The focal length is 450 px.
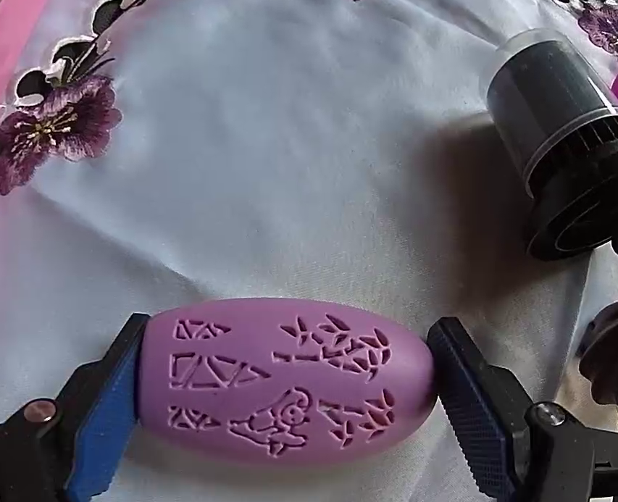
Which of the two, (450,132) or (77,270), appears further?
(450,132)

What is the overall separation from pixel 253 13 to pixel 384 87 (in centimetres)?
6.2

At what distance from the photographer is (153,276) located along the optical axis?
0.125 metres

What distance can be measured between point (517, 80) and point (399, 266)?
2.75 inches

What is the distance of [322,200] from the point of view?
0.136 metres

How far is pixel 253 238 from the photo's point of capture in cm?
13.1

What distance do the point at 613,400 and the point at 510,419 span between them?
5.2 centimetres

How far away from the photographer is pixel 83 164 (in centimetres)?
13.4

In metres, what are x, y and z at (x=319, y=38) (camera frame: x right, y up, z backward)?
(0.005, 0.081, -0.157)

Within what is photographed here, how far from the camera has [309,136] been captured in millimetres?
143

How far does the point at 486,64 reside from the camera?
15.9cm

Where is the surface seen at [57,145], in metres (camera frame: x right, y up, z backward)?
(-0.089, 0.035, -0.136)

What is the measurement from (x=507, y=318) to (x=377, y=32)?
0.383ft

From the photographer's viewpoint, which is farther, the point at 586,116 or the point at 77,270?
the point at 77,270

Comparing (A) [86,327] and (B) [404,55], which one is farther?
(B) [404,55]

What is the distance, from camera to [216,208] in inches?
5.23

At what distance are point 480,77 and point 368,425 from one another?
0.134 metres

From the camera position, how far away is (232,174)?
0.137 meters

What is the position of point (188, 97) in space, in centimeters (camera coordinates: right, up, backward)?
(-4.2, 5.3, -14.5)

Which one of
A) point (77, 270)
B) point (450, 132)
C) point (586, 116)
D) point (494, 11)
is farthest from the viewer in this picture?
point (494, 11)

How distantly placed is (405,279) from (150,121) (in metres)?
0.098

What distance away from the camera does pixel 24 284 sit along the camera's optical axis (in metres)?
0.120

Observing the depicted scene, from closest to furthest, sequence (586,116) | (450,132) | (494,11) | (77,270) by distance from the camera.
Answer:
(586,116) → (77,270) → (450,132) → (494,11)
